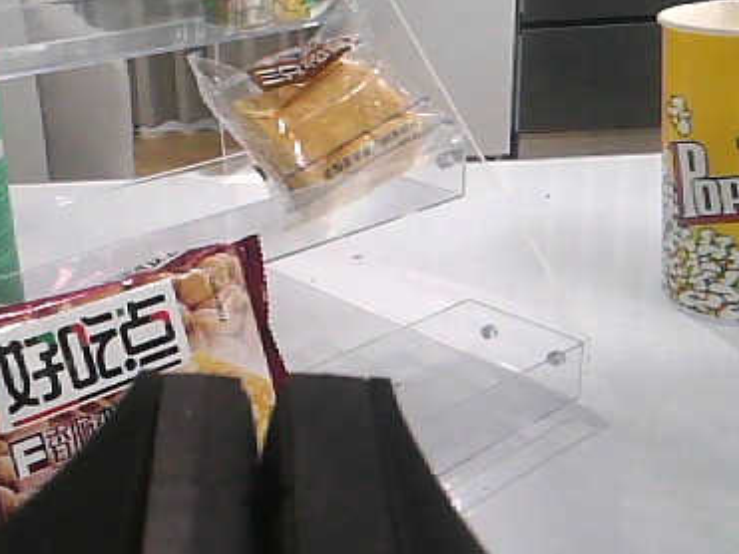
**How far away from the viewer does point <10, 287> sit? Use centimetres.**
About 37.0 centimetres

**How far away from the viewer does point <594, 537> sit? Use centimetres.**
About 43.4 centimetres

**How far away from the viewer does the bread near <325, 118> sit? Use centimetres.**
About 49.3 centimetres

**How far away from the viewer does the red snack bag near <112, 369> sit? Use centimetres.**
About 35.9 centimetres

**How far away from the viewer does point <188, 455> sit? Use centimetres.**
About 9.8 centimetres

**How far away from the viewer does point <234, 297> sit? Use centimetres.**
About 39.8 centimetres

